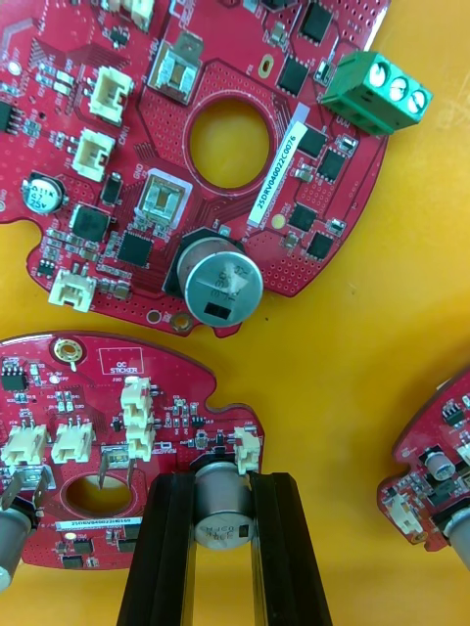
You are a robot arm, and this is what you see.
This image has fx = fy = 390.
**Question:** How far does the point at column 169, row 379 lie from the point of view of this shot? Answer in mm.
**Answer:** Roughly 96 millimeters.

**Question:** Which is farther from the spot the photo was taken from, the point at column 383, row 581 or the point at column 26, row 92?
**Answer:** The point at column 383, row 581.

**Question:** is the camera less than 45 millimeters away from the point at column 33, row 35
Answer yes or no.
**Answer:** No.

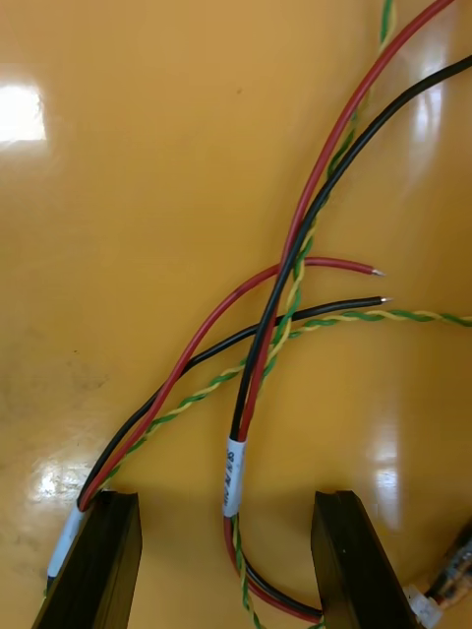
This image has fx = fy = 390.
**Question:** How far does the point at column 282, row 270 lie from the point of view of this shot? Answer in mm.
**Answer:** Roughly 81 millimeters.

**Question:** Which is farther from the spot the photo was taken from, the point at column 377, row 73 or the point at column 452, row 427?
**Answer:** The point at column 452, row 427.

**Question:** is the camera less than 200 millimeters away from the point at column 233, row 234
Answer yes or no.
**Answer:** Yes.

